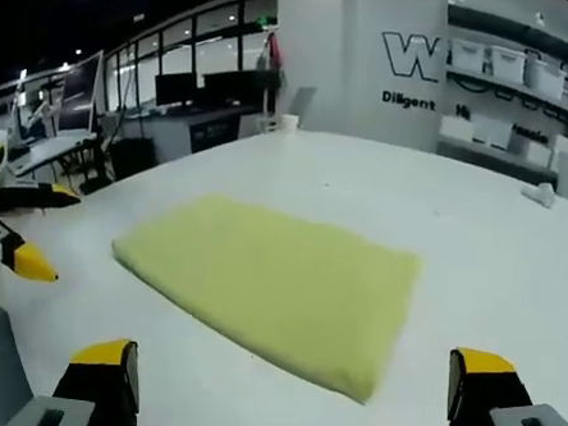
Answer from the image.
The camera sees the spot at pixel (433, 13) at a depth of 69.2 inches.
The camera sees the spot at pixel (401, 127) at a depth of 94.3 inches.
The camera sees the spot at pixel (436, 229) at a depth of 16.0 inches.
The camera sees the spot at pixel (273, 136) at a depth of 41.4 inches.
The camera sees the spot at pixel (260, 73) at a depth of 96.9 inches.
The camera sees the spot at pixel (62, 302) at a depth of 9.4 inches.
